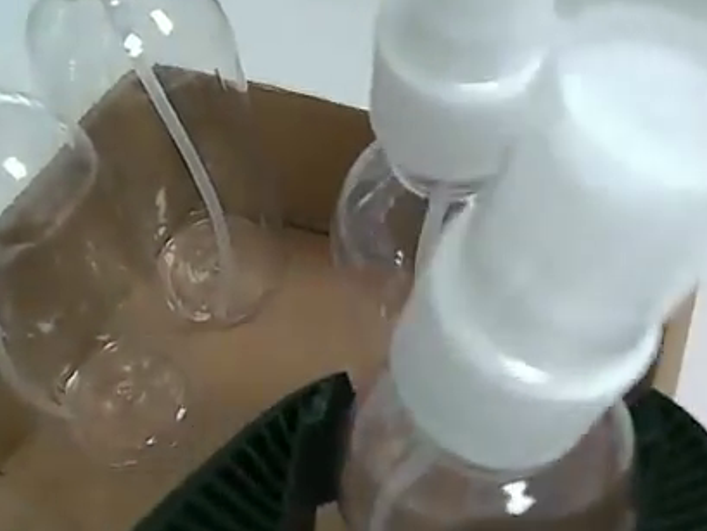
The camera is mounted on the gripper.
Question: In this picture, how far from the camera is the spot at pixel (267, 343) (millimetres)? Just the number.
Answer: 253

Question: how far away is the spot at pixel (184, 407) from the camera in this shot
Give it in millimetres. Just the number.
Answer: 237

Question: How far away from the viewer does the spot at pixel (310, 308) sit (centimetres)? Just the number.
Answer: 26.1

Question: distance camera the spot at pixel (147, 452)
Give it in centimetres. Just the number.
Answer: 23.0

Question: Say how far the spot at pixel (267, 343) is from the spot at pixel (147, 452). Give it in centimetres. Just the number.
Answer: 4.9

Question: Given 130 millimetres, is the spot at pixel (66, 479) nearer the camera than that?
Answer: no

